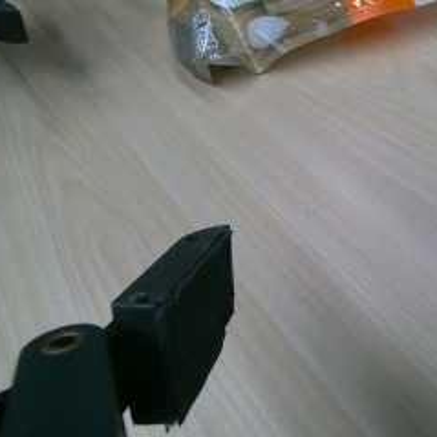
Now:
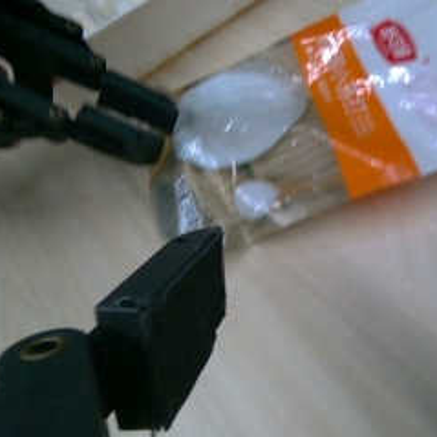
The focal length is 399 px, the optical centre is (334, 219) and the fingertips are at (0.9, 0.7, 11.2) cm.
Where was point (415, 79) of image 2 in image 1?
out of view
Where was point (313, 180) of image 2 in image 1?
[317, 14]
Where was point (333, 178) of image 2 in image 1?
[334, 12]
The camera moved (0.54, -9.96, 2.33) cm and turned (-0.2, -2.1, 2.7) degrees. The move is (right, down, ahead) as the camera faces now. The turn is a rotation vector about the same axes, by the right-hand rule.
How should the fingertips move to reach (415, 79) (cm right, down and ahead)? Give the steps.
Same point in image 1: out of view, so can't triangulate
Estimated depth ≈ 23.2 cm
Right of the camera = (x - centre x) * depth / focal length = (415 - 334) * 23.2 / 399 = 4.7 cm
Down from the camera = (y - centre y) * depth / focal length = (79 - 219) * 23.2 / 399 = -8.1 cm
From the fingertips = (right, down, depth) - fingertips = (4.7, -8.1, 23.2) - (0.9, 0.7, 11.2) = (3.8, -8.8, 12.0) cm
Between the fingers? no
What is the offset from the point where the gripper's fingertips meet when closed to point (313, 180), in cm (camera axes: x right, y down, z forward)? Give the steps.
Same point in image 1: (317, 14)
Lens distortion: small
Without the rotation = (317, 14) rotated by (0.2, 2.1, -2.7) degrees = (322, 13)
Shift in y = 13 - 180 = -167 px
Pixels from centre = 13 - 219 = -206 px
Depth = (focal length * move down - pixels from centre * move ahead) / shift = (399 * (-9.96) - (-206) * 2.33) / (-167) = (-3974.04 - (-479.98)) / (-167) = -3494.06 / (-167) = 20.9 cm
Right of the camera = (x - centre x) * depth / focal length = (313 - 334) * 20.9 / 399 = -1.1 cm
Down from the camera = (y - centre y) * depth / focal length = (180 - 219) * 20.9 / 399 = -2.0 cm
From the fingertips = (right, down, depth) - fingertips = (-1.1, -2.0, 20.9) - (0.9, 0.7, 11.2) = (-2.0, -2.7, 9.7) cm
Between the fingers? no
